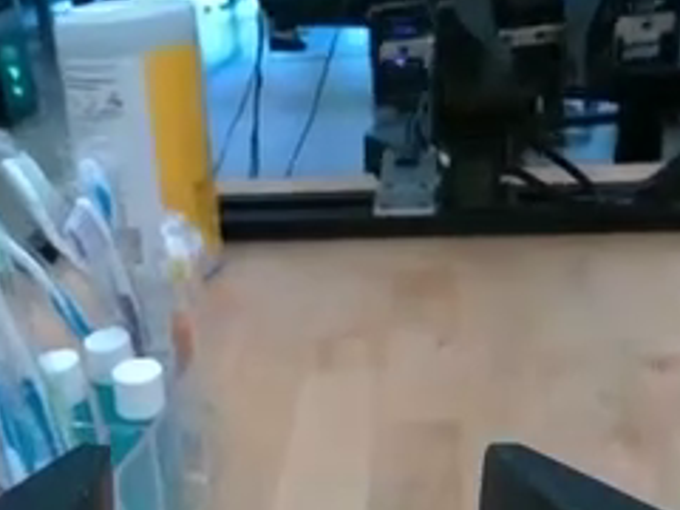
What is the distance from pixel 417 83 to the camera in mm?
599

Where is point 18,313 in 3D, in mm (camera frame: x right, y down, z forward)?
(-137, 24, 377)

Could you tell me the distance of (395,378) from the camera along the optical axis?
22.19 inches

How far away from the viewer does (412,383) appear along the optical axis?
55.9 centimetres

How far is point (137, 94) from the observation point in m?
0.646

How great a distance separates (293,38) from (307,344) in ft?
2.836

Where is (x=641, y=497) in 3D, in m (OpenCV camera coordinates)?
(0.141, 0.115, 0.451)

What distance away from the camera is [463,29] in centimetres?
56.7

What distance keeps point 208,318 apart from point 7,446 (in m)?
0.299

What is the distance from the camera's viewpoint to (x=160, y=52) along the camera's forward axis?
2.115 ft

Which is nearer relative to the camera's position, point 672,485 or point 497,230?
point 672,485

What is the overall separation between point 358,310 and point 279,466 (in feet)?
0.626

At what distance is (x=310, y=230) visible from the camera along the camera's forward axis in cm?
78.8

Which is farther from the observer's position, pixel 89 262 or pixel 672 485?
pixel 672 485

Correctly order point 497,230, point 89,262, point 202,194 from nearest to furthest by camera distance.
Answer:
1. point 89,262
2. point 202,194
3. point 497,230

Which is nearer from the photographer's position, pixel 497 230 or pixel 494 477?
pixel 494 477

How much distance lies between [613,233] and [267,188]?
0.318 meters

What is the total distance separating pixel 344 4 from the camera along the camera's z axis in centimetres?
130.9

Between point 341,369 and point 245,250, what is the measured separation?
0.224 meters

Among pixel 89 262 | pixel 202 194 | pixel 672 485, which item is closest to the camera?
pixel 89 262

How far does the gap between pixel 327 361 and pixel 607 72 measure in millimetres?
242

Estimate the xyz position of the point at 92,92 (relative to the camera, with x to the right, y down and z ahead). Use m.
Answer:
(-0.179, -0.117, 0.651)

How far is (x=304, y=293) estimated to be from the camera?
0.686 m
